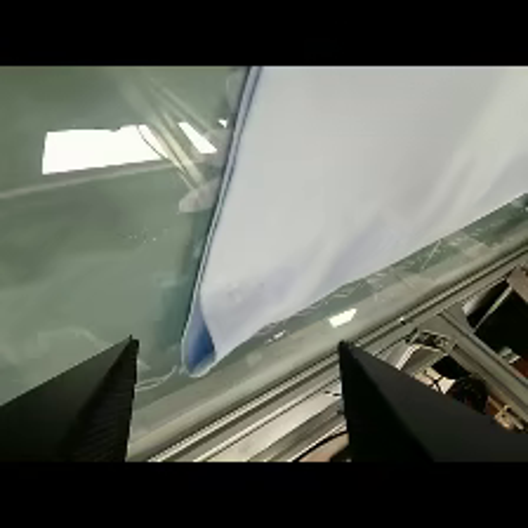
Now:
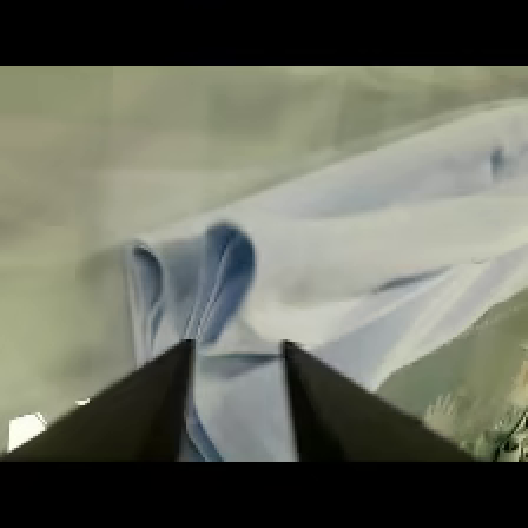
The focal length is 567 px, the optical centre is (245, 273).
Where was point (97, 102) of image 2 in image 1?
out of view
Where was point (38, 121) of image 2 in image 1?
out of view
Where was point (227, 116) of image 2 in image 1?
out of view
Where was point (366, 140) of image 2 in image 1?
out of view
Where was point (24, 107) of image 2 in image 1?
out of view
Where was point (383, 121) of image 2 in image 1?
out of view
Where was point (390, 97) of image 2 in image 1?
out of view
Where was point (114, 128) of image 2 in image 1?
out of view
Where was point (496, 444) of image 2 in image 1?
out of view
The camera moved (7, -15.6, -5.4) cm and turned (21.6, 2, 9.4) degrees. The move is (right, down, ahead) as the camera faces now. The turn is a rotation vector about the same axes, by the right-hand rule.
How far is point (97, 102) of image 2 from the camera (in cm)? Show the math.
Match in image 1: out of view, so can't triangulate
Estimated depth: about 17.0 cm
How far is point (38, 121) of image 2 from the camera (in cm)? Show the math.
Match in image 1: out of view, so can't triangulate
Estimated depth: about 15.8 cm
